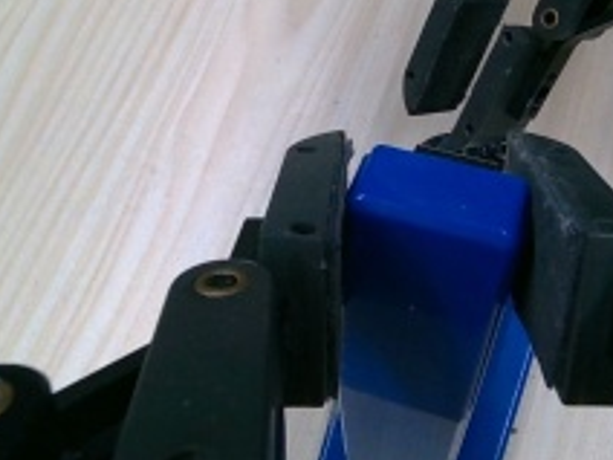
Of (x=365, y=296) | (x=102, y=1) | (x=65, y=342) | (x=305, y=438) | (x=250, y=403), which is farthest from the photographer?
(x=102, y=1)

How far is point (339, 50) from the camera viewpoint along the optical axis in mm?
250

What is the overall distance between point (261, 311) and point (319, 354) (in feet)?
0.038

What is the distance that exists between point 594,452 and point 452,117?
0.401ft

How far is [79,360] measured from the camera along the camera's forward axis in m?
0.227

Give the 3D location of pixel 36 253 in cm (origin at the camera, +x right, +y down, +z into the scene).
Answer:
(-9.9, 0.8, 24.6)

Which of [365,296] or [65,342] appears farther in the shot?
[65,342]

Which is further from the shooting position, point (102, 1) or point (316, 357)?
point (102, 1)

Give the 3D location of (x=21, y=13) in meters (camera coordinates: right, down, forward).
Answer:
(-0.128, -0.099, 0.295)

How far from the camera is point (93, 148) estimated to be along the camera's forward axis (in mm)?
258

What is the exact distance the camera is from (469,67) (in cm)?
17.8

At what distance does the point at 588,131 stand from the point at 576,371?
16.6 centimetres

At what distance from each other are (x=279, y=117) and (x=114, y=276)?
8.4 centimetres

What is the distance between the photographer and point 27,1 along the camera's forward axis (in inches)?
11.68

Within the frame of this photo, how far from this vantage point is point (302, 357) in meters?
0.078

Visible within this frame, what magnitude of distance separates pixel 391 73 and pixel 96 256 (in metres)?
0.130

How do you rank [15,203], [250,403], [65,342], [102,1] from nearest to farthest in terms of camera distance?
[250,403] < [65,342] < [15,203] < [102,1]

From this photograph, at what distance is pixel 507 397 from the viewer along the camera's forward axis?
7.11 inches

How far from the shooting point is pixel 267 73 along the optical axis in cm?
25.4

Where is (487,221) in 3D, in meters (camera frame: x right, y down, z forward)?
(0.022, -0.001, 0.073)

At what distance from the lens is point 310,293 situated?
0.074 metres

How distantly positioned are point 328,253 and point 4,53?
10.44 inches

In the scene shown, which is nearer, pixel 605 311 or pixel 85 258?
pixel 605 311
